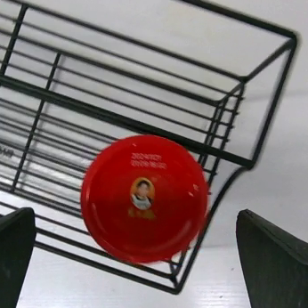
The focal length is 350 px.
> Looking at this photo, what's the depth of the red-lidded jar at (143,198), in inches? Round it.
7 inches
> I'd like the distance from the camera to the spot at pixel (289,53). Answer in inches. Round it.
8 inches
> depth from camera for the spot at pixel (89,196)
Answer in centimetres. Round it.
18 centimetres
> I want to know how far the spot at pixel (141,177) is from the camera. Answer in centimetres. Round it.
18 centimetres
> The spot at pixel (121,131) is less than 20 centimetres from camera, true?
no
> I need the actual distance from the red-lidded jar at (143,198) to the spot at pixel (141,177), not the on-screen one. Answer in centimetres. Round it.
1 centimetre
